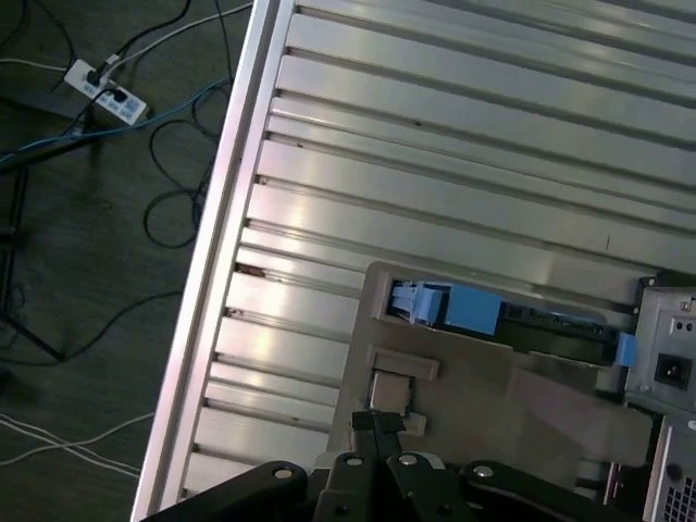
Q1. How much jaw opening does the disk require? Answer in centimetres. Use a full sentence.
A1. From the image, the width of the disk is estimated at 2.6 cm.

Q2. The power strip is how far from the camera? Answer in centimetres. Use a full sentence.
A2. The power strip sits 119.0 cm from the camera.

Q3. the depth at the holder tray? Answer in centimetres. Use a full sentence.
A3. In camera coordinates, the holder tray has a depth of 36.9 cm.

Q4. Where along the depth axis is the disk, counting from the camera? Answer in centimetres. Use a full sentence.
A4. The scene depth at the disk is 22.0 cm.

